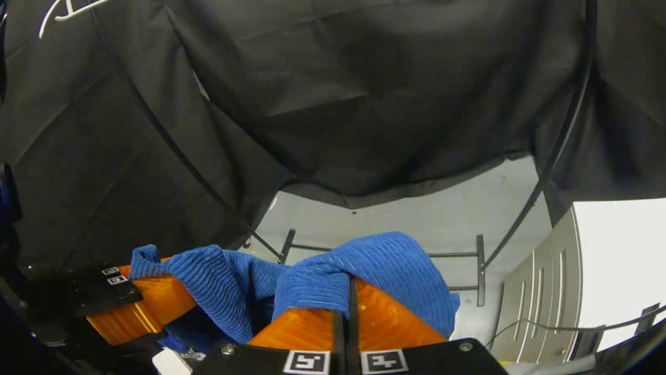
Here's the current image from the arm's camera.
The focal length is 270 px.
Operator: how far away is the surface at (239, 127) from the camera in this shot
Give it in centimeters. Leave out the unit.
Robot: 105.3
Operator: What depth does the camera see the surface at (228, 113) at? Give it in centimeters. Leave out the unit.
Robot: 100.7
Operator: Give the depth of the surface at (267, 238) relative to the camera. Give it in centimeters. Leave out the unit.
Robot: 119.0
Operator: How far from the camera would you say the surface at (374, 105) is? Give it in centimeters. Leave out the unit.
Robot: 89.1
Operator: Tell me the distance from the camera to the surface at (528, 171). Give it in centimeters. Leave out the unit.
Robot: 99.4
